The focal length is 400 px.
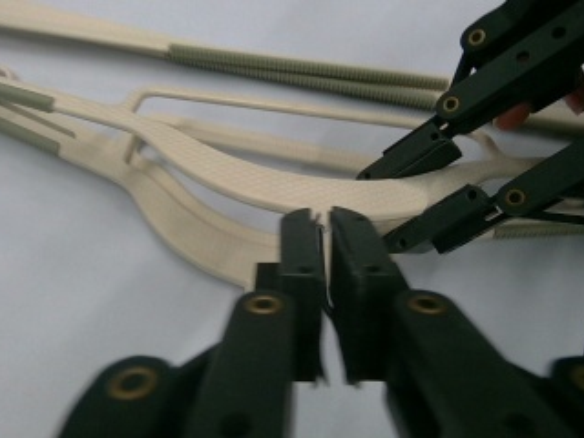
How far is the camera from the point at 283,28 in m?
0.244

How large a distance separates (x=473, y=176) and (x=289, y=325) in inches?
3.71

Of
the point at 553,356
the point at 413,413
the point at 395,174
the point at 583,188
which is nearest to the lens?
the point at 413,413

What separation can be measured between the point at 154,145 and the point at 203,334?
0.078 metres

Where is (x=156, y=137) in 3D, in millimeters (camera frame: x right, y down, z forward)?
(-43, -25, 123)

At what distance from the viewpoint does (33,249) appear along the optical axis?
0.165 metres

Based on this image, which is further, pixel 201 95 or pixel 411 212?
pixel 201 95

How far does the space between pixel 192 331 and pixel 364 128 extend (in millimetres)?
135

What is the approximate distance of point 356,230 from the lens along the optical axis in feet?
0.300

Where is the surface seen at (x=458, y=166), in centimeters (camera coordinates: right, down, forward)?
(5.8, -1.8, 13.8)

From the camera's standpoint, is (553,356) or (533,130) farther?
(533,130)

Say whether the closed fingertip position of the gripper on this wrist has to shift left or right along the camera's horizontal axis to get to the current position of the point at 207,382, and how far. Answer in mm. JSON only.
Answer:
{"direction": "left", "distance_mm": 18}

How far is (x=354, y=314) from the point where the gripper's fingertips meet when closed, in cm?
3.9

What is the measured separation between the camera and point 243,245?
6.83 inches

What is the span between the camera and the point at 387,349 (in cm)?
7.6

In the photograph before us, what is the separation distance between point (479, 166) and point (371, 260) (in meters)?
0.076

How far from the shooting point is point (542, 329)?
0.174 meters

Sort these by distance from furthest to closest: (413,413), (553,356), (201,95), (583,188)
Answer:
(201,95)
(553,356)
(583,188)
(413,413)

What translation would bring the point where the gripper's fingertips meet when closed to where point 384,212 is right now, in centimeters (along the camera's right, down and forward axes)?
(2.1, -0.9, 0.2)

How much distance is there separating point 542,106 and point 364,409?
0.440 ft

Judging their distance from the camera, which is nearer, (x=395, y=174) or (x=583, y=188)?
(x=583, y=188)

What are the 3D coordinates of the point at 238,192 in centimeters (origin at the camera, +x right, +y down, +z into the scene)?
(-1.5, -0.7, 11.1)

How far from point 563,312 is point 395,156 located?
0.366 feet

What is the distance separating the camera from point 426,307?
0.072m

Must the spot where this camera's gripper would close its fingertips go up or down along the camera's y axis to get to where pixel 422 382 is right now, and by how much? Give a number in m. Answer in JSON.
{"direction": "down", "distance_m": 0.017}

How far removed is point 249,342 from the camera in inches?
2.44

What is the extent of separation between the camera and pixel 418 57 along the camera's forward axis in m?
0.244
